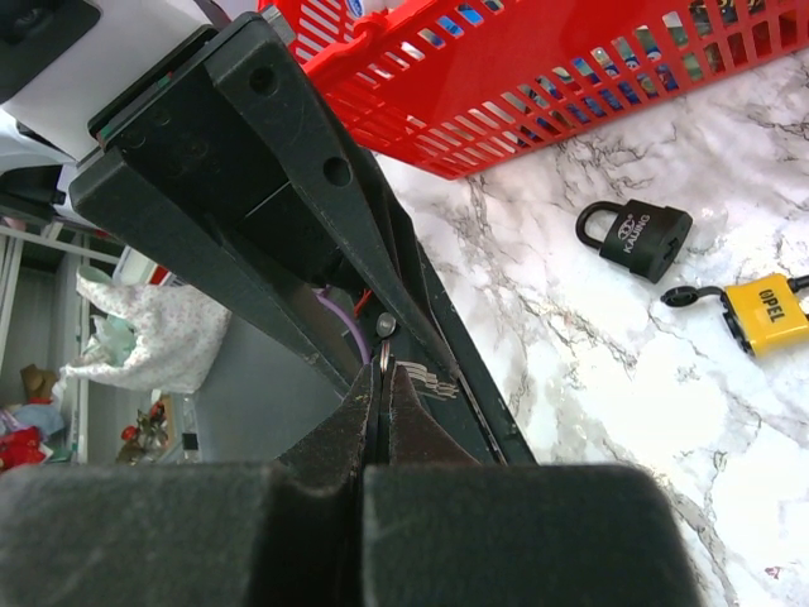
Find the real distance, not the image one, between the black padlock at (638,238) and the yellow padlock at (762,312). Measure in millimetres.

100mm.

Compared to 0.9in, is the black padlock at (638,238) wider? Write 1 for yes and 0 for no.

1

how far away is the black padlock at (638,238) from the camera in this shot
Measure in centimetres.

38.0cm.

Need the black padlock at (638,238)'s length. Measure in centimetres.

8.6cm.

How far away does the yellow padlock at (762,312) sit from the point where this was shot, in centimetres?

31.4cm.

